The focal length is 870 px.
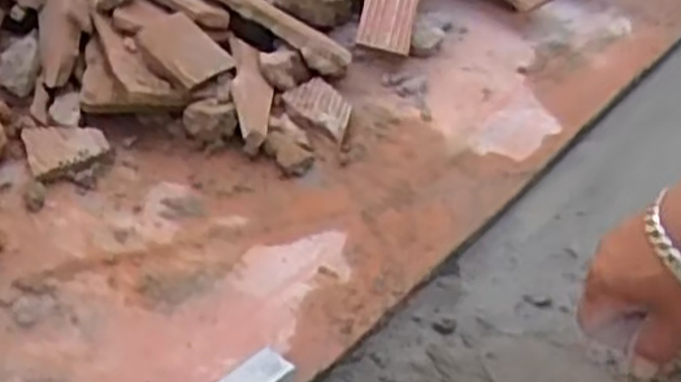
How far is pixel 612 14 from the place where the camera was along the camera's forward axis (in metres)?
1.11

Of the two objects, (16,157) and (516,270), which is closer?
(516,270)

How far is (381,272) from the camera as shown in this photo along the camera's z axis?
2.335 feet

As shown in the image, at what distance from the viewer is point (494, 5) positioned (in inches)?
44.86

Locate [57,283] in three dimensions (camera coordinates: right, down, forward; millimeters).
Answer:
(-226, 74, 691)

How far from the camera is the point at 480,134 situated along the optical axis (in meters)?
0.88

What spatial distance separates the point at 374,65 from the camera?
942 millimetres

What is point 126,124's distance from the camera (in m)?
0.85

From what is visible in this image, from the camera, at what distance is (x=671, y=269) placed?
0.51 metres

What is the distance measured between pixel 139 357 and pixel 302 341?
0.12 metres

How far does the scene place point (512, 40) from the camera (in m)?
1.04

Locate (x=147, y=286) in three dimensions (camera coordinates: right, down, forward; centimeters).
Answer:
(-15.4, 7.6, 69.3)

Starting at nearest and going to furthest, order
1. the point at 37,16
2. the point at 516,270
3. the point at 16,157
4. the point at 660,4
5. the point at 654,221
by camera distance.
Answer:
the point at 654,221, the point at 516,270, the point at 16,157, the point at 37,16, the point at 660,4

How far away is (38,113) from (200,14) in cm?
19.4

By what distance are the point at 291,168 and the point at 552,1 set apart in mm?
449

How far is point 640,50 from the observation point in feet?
3.35

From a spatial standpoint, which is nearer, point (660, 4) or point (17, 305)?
point (17, 305)

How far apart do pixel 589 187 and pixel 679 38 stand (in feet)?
1.11

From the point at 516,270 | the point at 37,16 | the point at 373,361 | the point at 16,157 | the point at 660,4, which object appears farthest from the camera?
the point at 660,4

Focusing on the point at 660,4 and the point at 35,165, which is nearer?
the point at 35,165

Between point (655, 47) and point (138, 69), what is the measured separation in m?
0.60

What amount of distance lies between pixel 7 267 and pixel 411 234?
33.5cm

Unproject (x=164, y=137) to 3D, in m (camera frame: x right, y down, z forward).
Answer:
(-0.172, -0.053, 0.845)
